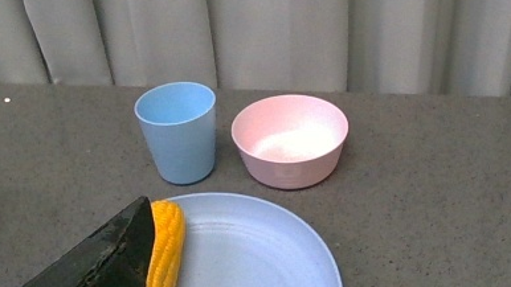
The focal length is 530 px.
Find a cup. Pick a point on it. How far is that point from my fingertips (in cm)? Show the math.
Where the fingertips would meet: at (358, 210), depth ≈ 10.0 cm
Cup: at (171, 128), depth ≈ 48.3 cm
Ahead = object depth - fingertip depth = 48.3 - 10.0 = 38.3 cm
Right of the fingertips ≈ -14.1 cm
Down from the fingertips ≈ 1.1 cm
Distance = √(ahead² + right² + down²) = √(38.3² + (-14.1)² + 1.1²) = 40.8 cm
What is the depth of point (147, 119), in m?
0.519
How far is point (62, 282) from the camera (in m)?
0.075
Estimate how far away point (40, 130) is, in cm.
62.0
